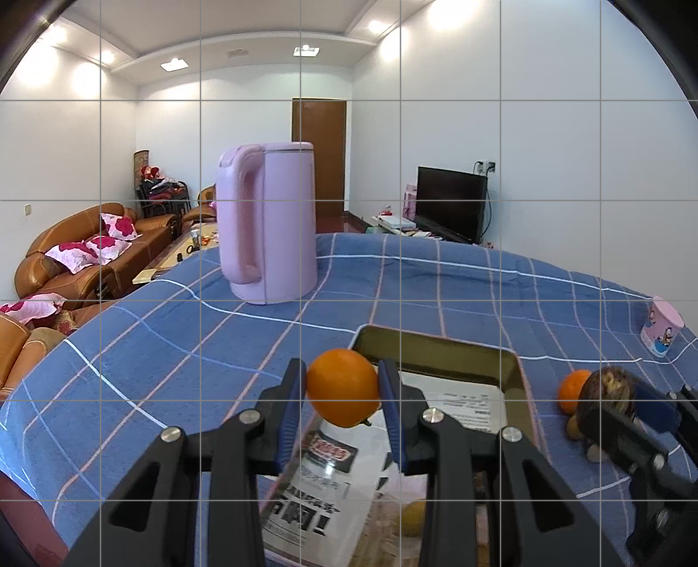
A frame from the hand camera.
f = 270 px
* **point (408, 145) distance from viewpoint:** 227.0 centimetres
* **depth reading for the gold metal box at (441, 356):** 22.7 centimetres
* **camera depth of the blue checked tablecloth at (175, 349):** 24.9 centimetres
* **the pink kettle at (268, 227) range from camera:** 30.9 centimetres
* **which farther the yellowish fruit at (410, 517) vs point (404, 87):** Point (404, 87)
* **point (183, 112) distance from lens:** 279.0 centimetres
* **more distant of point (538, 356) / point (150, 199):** Point (150, 199)
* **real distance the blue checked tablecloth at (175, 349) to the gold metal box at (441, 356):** 27.4 centimetres
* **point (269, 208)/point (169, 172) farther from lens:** Point (169, 172)
